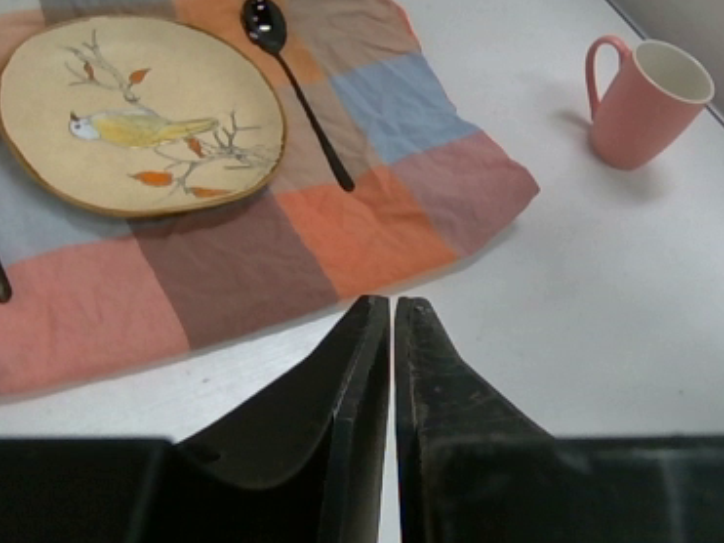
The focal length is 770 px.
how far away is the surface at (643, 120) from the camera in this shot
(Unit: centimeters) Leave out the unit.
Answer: 65
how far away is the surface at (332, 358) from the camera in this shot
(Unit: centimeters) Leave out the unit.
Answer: 11
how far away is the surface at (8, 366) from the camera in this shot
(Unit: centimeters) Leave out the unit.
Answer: 43
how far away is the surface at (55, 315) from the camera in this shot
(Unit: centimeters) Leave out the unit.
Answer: 46
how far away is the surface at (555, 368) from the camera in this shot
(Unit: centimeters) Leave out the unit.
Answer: 55
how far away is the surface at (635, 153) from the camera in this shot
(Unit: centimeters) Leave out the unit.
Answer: 69
